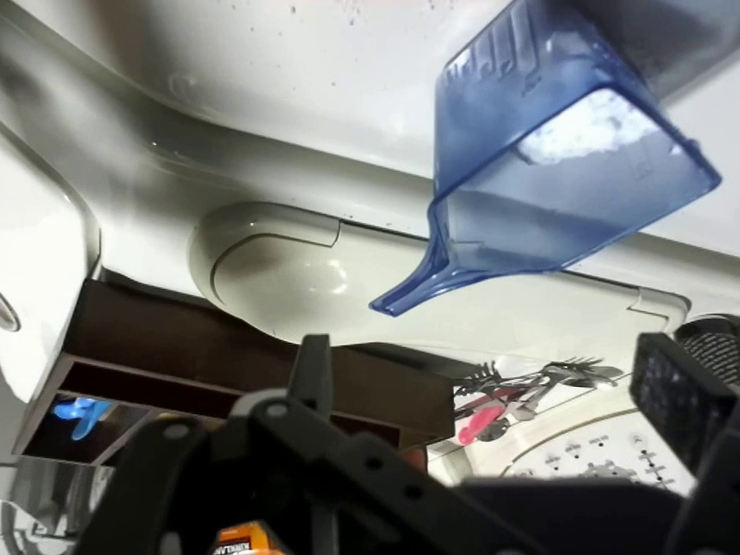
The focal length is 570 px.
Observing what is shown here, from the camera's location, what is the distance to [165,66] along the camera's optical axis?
0.713 feet

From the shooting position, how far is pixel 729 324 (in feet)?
1.313

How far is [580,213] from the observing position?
192 mm

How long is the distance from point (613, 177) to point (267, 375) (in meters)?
0.281

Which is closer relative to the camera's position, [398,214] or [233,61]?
[233,61]

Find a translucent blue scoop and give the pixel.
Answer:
(553, 193)

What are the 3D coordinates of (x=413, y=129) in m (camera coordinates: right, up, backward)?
(0.019, 0.064, -0.247)

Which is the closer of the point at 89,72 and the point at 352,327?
the point at 89,72

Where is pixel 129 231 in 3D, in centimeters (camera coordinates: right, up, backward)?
(-13.0, 2.5, -30.9)

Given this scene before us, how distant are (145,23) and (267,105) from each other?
2.06 inches

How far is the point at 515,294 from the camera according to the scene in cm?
35.6

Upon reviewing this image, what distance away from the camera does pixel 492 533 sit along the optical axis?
7.3 cm

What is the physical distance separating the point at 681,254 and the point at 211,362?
30.3 cm

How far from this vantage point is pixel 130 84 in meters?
0.228

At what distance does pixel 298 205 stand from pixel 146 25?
0.357 ft

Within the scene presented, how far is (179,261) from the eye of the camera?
1.096ft

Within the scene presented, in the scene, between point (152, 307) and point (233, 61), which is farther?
point (152, 307)

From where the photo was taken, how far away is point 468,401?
1.847 feet
